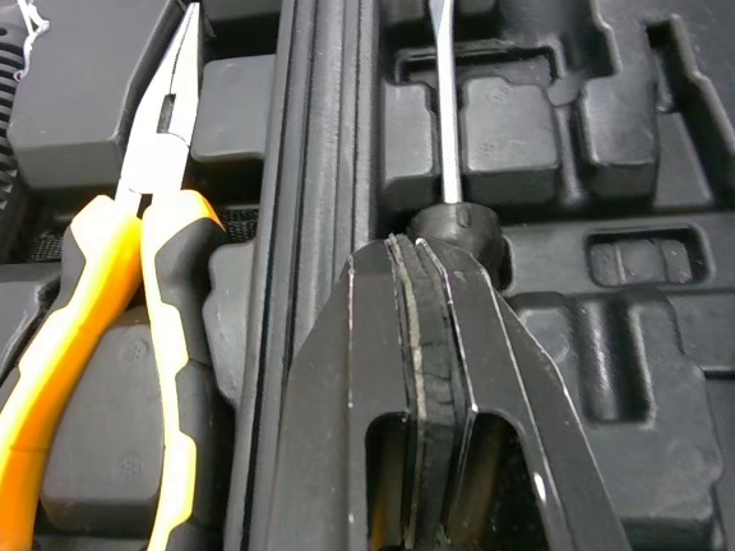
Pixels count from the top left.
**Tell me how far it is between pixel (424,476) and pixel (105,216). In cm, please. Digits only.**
9.9

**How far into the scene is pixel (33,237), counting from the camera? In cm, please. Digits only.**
14.2

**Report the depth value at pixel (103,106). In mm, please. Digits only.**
135

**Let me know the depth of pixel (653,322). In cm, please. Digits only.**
9.5

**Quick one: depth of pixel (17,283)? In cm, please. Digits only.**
12.1

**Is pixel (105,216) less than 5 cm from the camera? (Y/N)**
N

